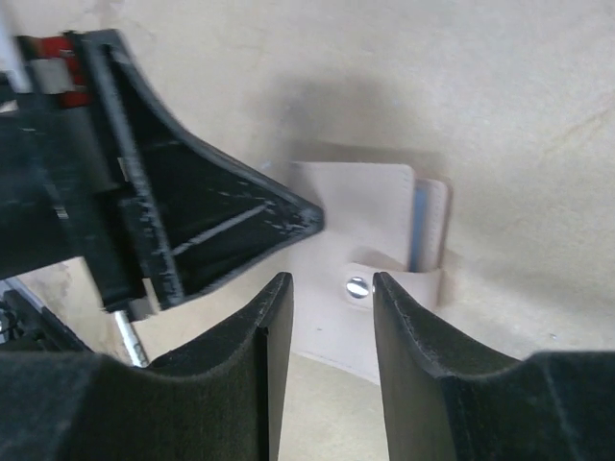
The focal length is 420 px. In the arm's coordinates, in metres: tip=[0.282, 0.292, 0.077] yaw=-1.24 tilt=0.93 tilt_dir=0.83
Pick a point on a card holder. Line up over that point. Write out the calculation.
Card holder: at (383, 206)
Going straight down, the gripper lands at: (401, 256)
Offset right in the picture ≈ -0.010 m
Offset up in the picture ≈ 0.023 m
Picture right, in the arm's axes = (cos(yaw), sin(yaw)) = (cos(-1.24), sin(-1.24)) = (0.325, -0.946)
Picture up, in the arm's axes = (-sin(yaw), cos(yaw)) = (0.946, 0.325)
Move = offset right × picture right + offset up × picture up = -0.010 × (0.325, -0.946) + 0.023 × (0.946, 0.325) = (0.019, 0.017) m
New position = tip + move = (0.282, 0.292) + (0.019, 0.017) = (0.301, 0.309) m
Distance to move = √(0.019² + 0.017²) = 0.025 m
Lined up before moving (within 0.02 m)? 0.025 ≥ 0.02, so no
